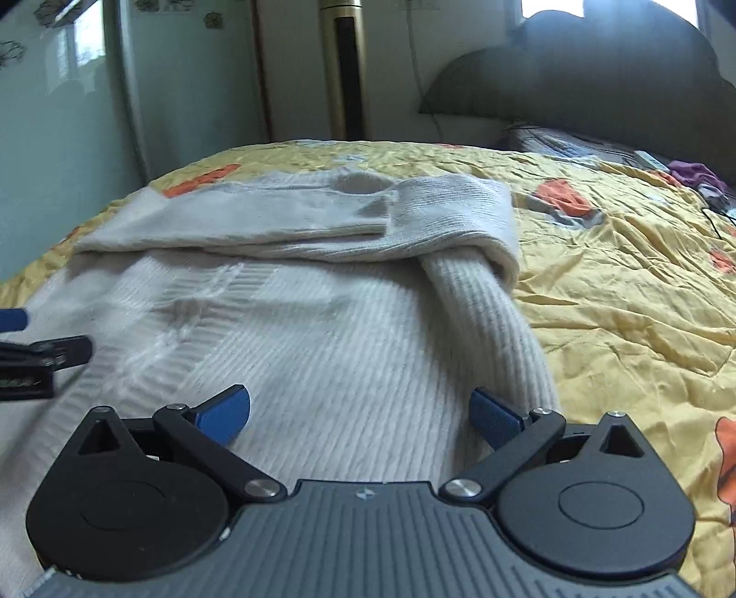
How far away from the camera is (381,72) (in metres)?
1.175

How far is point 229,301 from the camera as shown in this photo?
0.225m

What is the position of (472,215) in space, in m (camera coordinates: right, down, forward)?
(0.085, -0.072, 0.253)

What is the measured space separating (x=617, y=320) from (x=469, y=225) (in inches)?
5.15

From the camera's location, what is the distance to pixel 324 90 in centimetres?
133.2

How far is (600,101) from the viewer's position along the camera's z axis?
39.29 inches

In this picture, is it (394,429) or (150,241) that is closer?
(394,429)

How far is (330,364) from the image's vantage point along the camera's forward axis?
175mm

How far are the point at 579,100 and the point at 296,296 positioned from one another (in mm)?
1523

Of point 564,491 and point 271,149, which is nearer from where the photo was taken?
point 564,491

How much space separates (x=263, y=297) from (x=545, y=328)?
0.191m

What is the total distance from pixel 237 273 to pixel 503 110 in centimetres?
139.3

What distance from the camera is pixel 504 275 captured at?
225 millimetres

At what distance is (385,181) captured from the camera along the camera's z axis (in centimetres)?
37.2

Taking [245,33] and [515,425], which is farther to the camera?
[245,33]

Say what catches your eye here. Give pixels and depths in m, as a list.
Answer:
- gold-and-black tower fan [345,69]: 0.867 m

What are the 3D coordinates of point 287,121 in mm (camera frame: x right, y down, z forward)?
(-372, -910, 1475)

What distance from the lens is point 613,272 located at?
245mm
